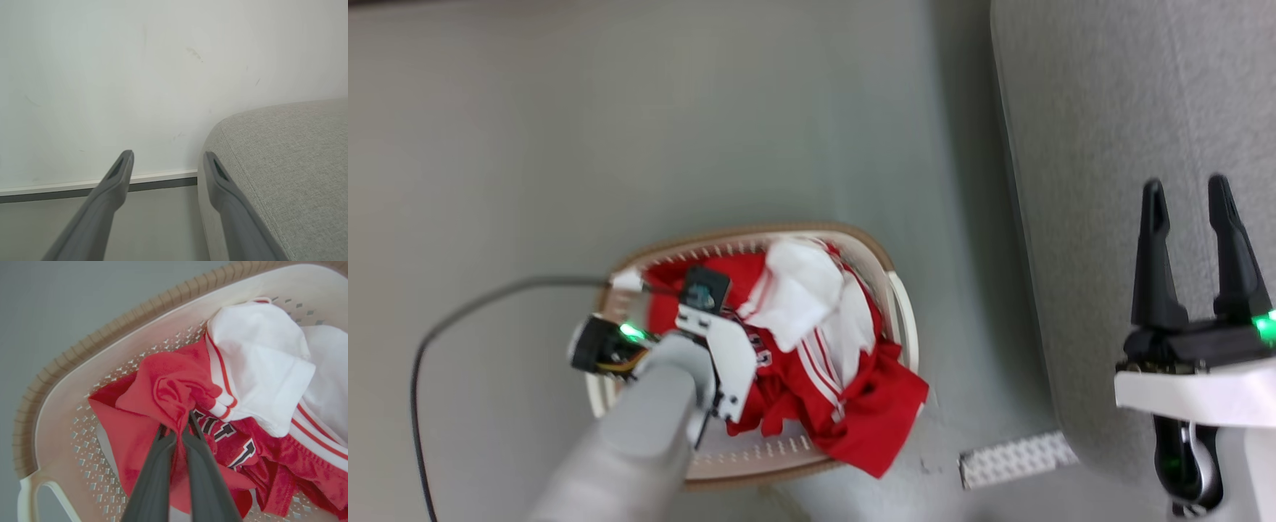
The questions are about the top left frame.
[INFO] distance between the point at [146, 195] and the light grey woven seat at [320, 163] (cm): 52.5
[INFO] range delta the point at [283, 60] minus the light grey woven seat at [320, 163] (cm): 24.5
[INFO] foreground pick, the point at [300, 169] vs the point at [337, 49]: point at [300, 169]
[INFO] the point at [227, 59] camera distance (cm): 43.0
[INFO] the point at [274, 177] compared to the point at [146, 195], nearer: point at [274, 177]
[INFO] camera range to the point at [27, 67] (cm): 40.4
